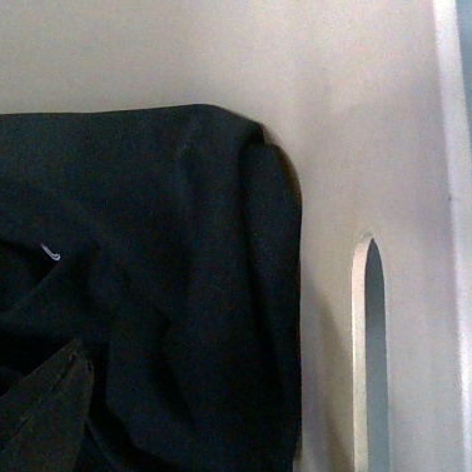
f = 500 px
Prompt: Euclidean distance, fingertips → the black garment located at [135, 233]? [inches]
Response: 4.8

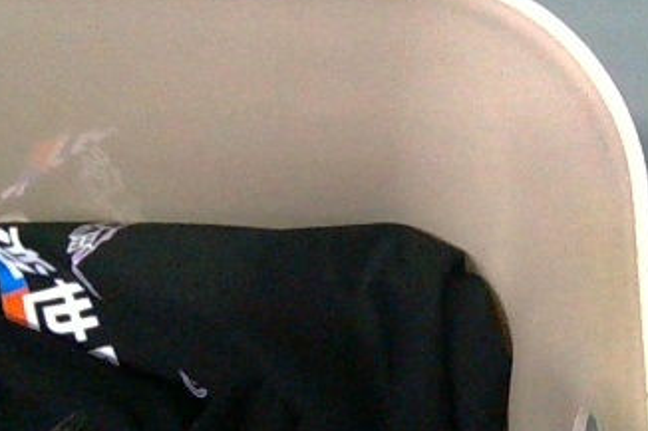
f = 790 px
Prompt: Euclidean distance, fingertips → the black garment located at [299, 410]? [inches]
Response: 7.4

